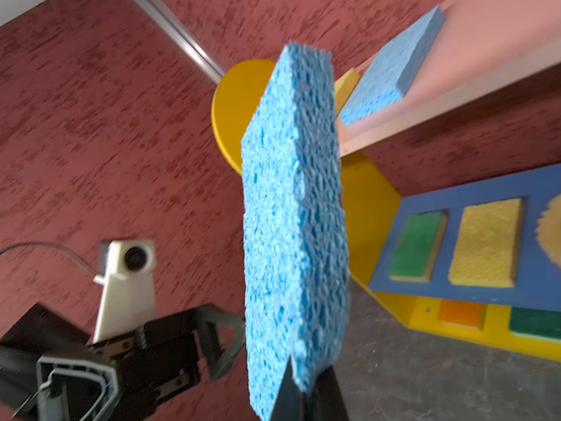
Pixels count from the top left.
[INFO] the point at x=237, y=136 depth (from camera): 440 mm.
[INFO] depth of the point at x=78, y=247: 652 mm.
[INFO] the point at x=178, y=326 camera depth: 289 mm.
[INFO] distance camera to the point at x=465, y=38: 217 mm.
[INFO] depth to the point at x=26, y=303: 605 mm.
